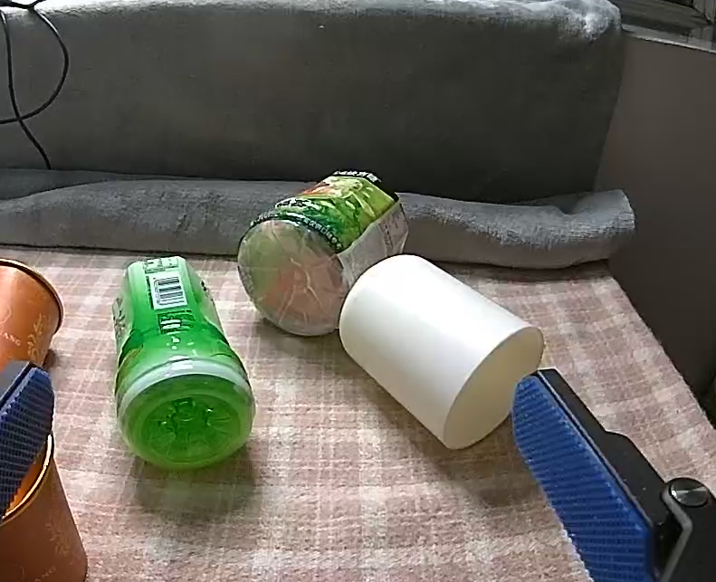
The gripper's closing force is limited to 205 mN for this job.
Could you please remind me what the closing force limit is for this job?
The closing force limit is 205 mN.
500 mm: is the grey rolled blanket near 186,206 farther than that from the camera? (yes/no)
no
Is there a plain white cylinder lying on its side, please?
Yes, a plain white cylinder is lying on its side.
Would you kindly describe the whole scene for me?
Several containers sit on a pink and cream checked cloth, including a green one with a barcode, a clear-bottomed one with a green label, a white cylinder and two orange-brown cup-like containers at the left. Grey fabric, partly rolled, runs along the back. Blue-padded gripper fingers reach in from both sides.
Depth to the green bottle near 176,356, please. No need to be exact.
~238 mm
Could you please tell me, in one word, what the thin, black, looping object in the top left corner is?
Cable
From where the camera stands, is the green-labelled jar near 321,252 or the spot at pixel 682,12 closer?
the green-labelled jar near 321,252
